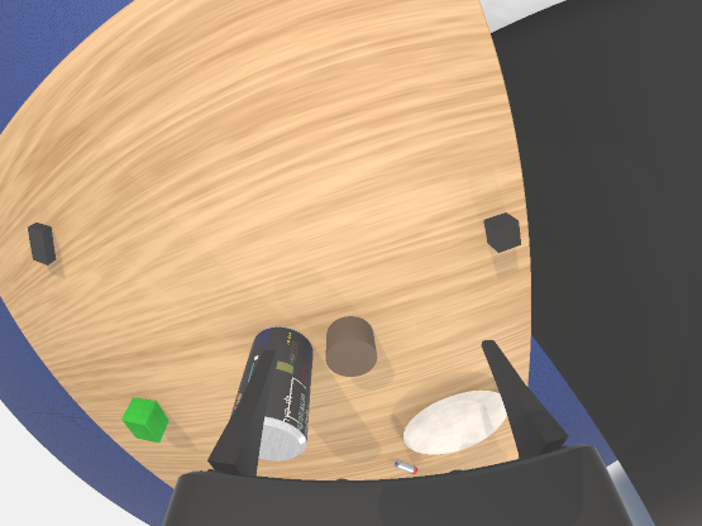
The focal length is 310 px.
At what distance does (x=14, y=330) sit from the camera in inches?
50.91

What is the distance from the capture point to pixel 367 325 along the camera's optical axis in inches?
12.17

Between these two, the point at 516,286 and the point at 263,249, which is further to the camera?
the point at 516,286

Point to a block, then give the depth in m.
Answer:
[42, 243], 0.243 m

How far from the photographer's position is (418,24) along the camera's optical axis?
197 millimetres

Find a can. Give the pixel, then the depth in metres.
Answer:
(283, 392), 0.235 metres

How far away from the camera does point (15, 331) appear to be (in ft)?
4.26

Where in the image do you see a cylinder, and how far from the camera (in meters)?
(351, 347), 0.282 meters

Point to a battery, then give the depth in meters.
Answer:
(405, 467), 0.438 meters

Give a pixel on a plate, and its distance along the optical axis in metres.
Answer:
(455, 422), 0.400 metres

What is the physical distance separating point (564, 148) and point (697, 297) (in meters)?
0.34

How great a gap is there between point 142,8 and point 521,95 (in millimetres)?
648

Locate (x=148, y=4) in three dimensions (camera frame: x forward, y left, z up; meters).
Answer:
(0.170, 0.183, 0.227)

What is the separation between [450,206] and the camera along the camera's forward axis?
266 millimetres

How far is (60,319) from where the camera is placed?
1.012 feet

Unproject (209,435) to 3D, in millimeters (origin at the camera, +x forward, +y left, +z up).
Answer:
(406, 222, -268)

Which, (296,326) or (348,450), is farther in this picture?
(348,450)

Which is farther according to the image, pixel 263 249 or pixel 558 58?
pixel 558 58

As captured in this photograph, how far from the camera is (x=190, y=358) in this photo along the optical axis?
1.094 feet

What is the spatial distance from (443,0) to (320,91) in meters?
0.13

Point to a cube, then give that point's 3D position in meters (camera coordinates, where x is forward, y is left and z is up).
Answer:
(502, 232), at (0.251, -0.132, 0.027)

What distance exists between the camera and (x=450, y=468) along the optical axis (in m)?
0.48

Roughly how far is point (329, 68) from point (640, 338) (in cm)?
58.6
